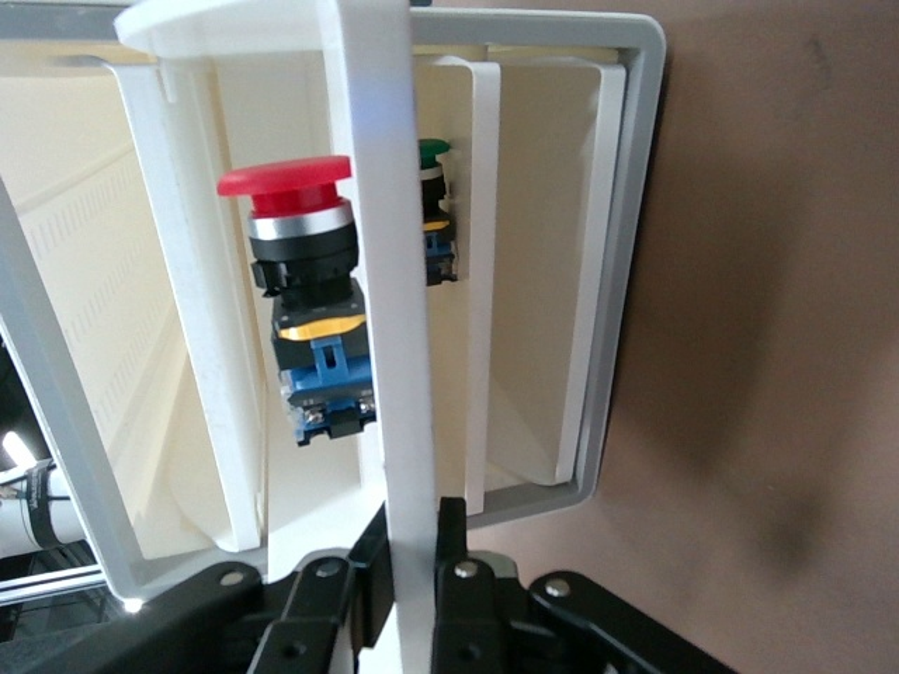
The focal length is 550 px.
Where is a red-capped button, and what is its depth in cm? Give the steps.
Position in the image: (298, 186)
Endpoints: (281, 161), (289, 216)
Size in pixels = √((289 - 281)² + (216 - 161)²) = 56 px
True size ≈ 1.3 cm
Depth = focal length × true size / size in pixels = 550 × 1.3 / 56 = 12.8 cm
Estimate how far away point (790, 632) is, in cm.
21.8
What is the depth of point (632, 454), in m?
0.317
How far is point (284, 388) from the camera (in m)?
0.149
